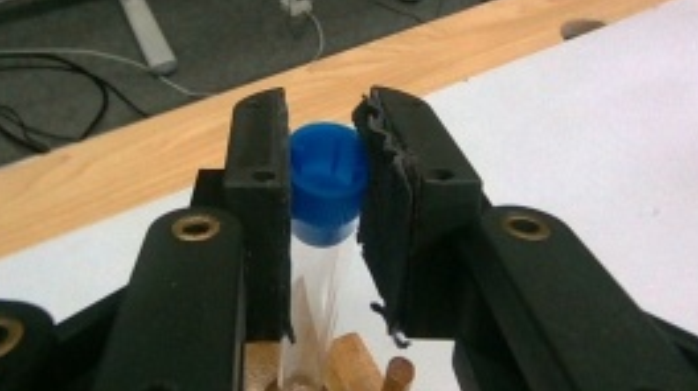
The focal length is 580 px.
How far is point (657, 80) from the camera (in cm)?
41.2
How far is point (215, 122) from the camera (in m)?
0.433
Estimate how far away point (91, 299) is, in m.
0.308
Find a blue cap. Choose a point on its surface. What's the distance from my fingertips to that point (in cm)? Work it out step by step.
Where the fingertips would meet: pixel (321, 157), depth ≈ 11.4 cm
Blue cap: pixel (329, 151), depth ≈ 9.3 cm
Ahead = object depth - fingertip depth = 9.3 - 11.4 = -2.1 cm
Right of the fingertips ≈ 0.0 cm
Down from the fingertips ≈ -0.2 cm
Distance = sqrt(ahead^2 + right^2 + down^2) = sqrt((-2.1)^2 + 0.0^2 + (-0.2)^2) = 2.1 cm
